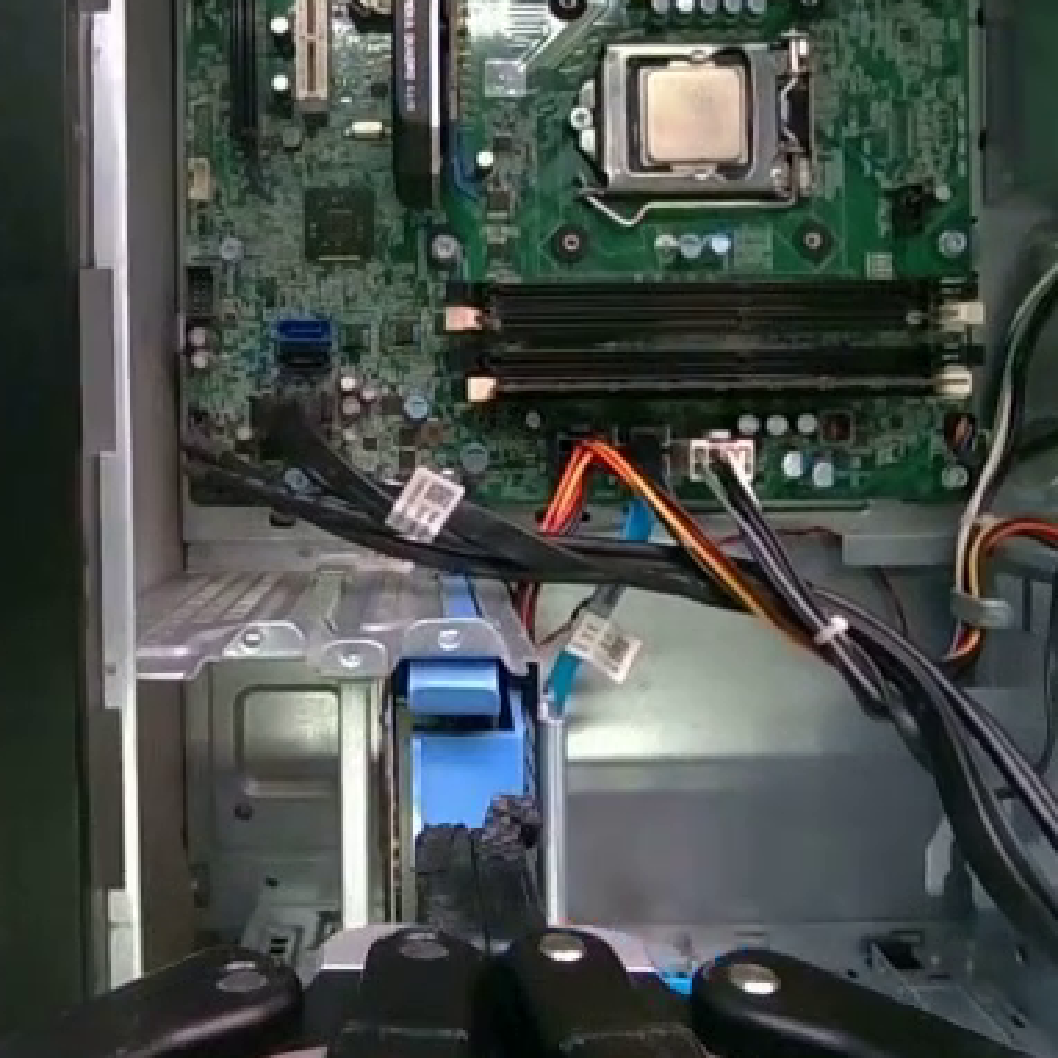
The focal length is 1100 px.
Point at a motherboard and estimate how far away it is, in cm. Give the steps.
Position in the image: (580, 137)
Edges: (184, 134), (973, 134)
Size in the image = 973 - 184 = 789 px
Real size ≈ 24.4 cm
Distance = focal length * real size / size in the image = 1100 * 24.4 / 789 = 34.0 cm
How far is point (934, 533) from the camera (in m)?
0.34
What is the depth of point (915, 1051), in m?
0.10
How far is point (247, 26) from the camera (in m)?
0.33
